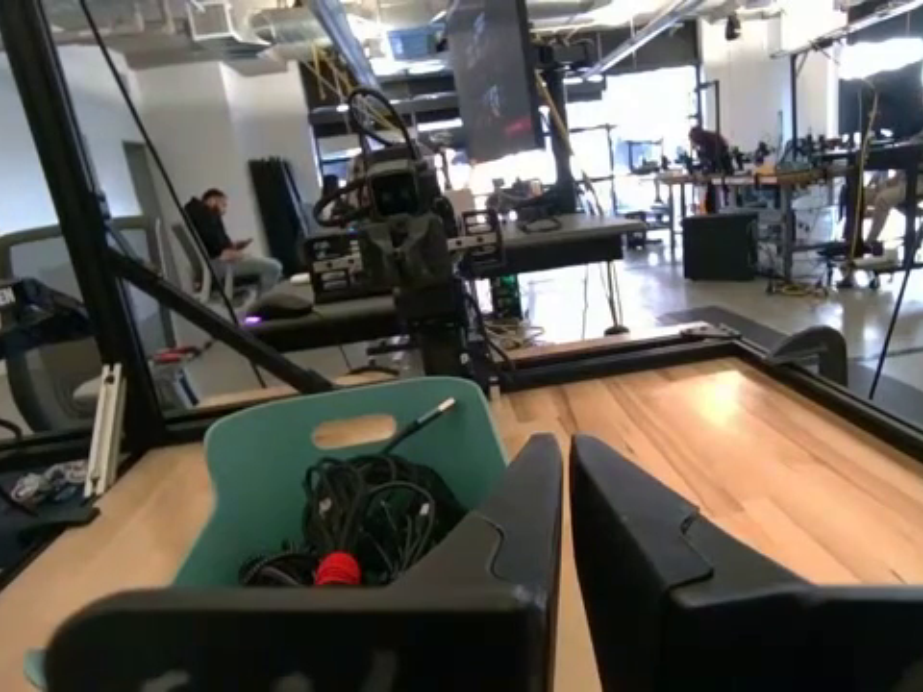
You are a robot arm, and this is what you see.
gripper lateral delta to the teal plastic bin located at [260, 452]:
172mm left.
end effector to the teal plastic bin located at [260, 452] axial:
254mm.
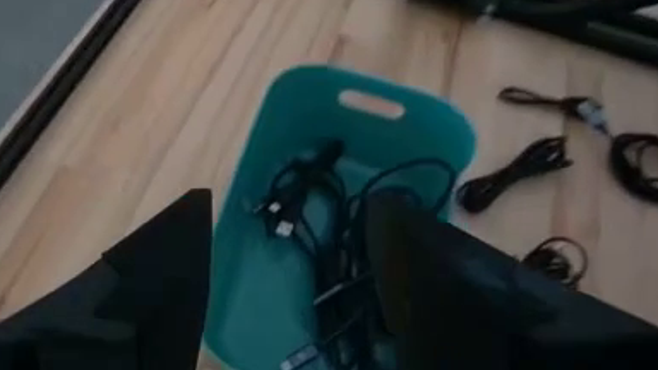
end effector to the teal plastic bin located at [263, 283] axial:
338mm.
